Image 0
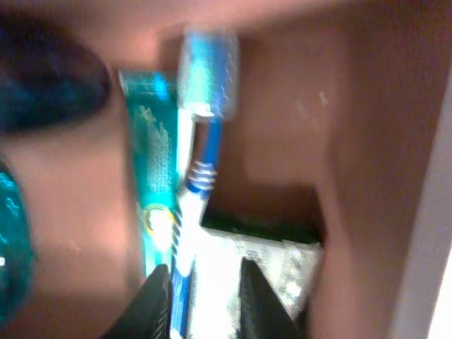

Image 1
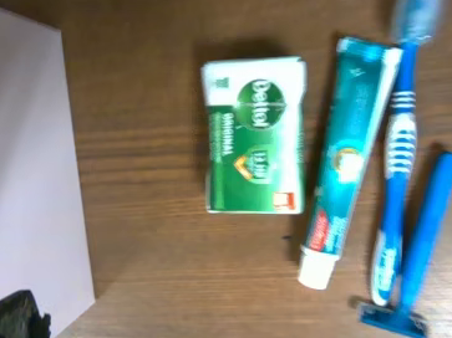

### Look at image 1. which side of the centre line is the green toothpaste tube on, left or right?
Right

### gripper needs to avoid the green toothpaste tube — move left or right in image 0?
Right

